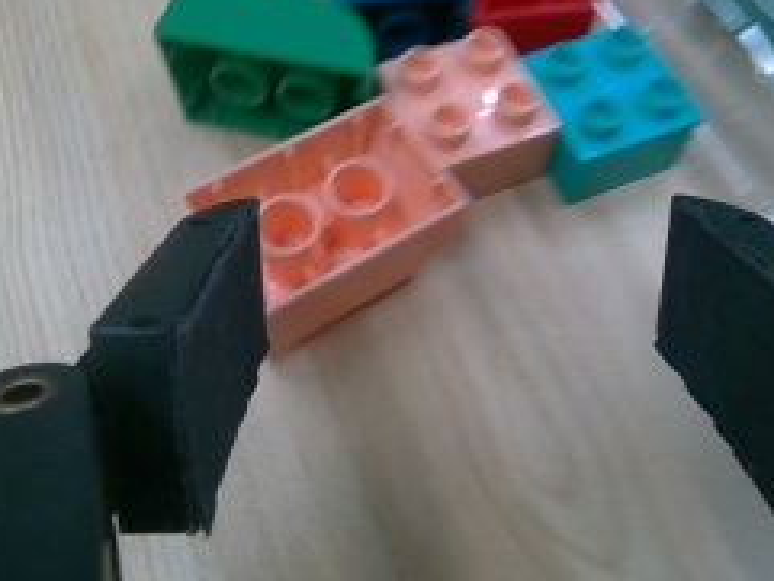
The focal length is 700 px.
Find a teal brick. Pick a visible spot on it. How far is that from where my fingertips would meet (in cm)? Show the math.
Where the fingertips would meet: pixel (458, 249), depth ≈ 11.2 cm
Teal brick: pixel (627, 113), depth ≈ 15.5 cm
Forward = object depth − fingertip depth = 15.5 − 11.2 = 4.3 cm
Right of the fingertips ≈ 4.1 cm
Down from the fingertips ≈ -2.7 cm
Total distance = √(forward² + right² + down²) = √(4.3² + 4.1² + (-2.7)²) = 6.5 cm
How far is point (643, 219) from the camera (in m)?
0.164
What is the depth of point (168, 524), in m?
0.070
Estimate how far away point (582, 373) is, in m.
0.144
